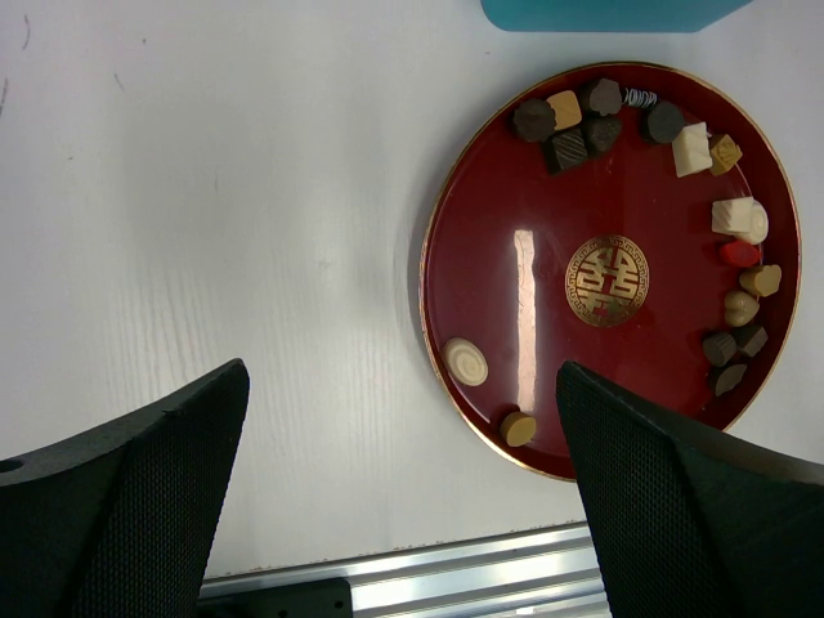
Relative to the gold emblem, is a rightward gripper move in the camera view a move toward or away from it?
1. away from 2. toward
2
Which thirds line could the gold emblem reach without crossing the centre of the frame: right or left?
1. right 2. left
1
